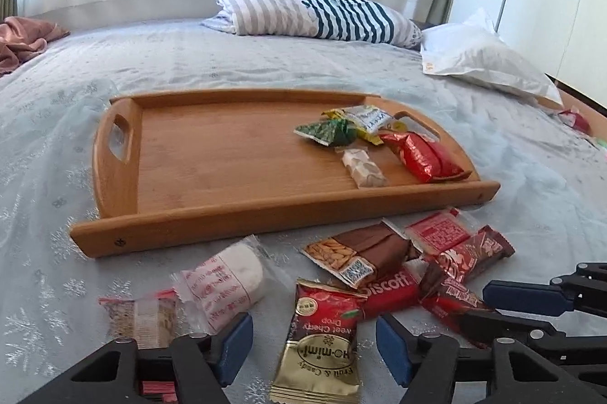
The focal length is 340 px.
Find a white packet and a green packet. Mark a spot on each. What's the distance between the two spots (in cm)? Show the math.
White packet: pixel (221, 288), depth ~ 17.0 cm
Green packet: pixel (328, 132), depth ~ 32.1 cm
Offset in the image plane ~ 14.2 cm
Depth offset = 32.1 - 17.0 = 15.1 cm
Total distance = sqrt(offset in the image plane**2 + depth offset**2) = sqrt(14.2**2 + 15.1**2) = 20.7 cm
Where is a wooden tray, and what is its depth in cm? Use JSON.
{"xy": [211, 164], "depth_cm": 27.6}
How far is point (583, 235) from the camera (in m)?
0.319
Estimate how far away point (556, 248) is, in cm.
28.2
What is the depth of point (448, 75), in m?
0.911
